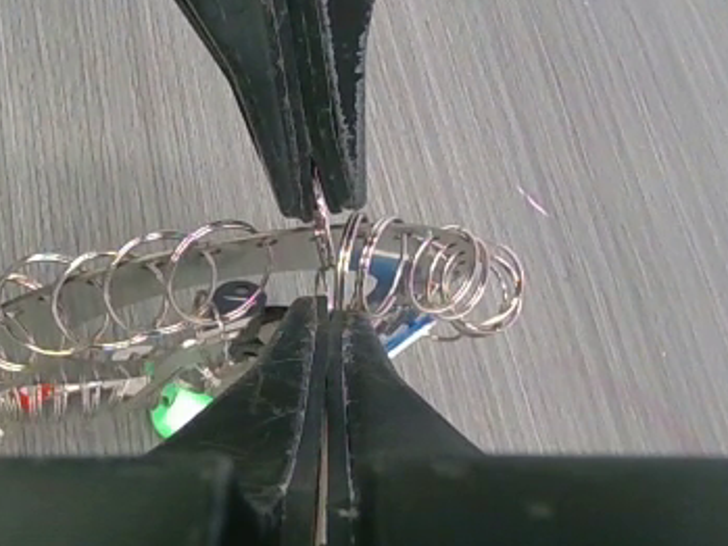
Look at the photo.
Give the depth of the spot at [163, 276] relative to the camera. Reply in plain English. The camera sees the spot at [163, 276] at a depth of 17.0 cm.
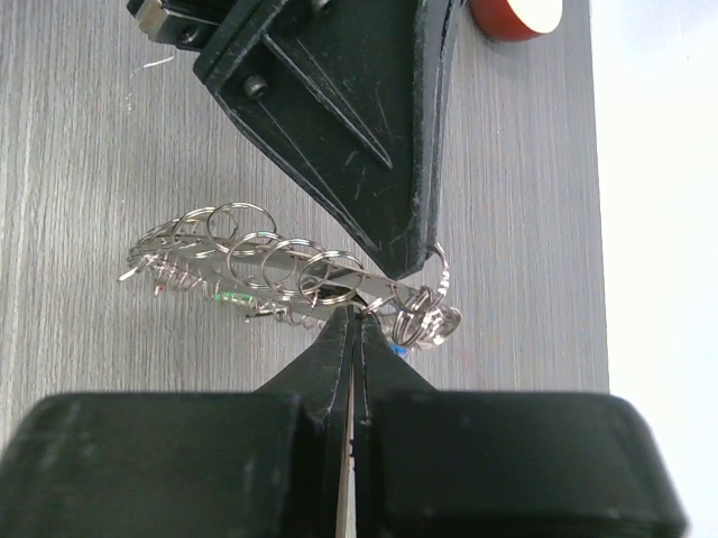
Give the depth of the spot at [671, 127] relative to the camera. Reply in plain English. The camera sees the spot at [671, 127] at a depth of 59.7 cm.
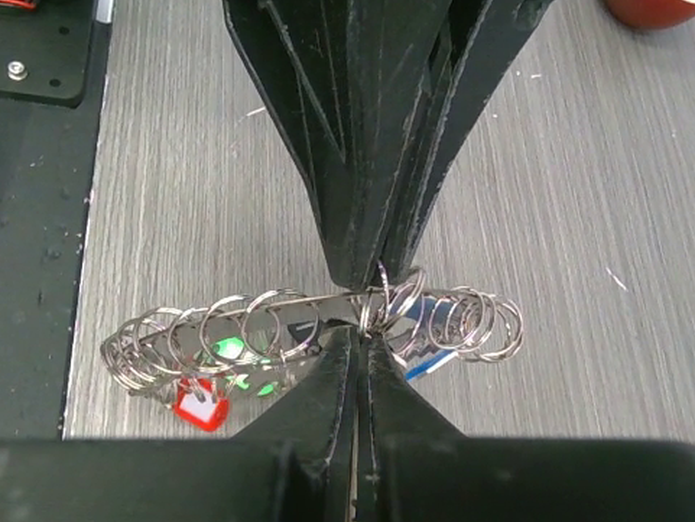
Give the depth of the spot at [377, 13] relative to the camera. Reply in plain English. The camera sees the spot at [377, 13] at a depth of 9.1 cm.
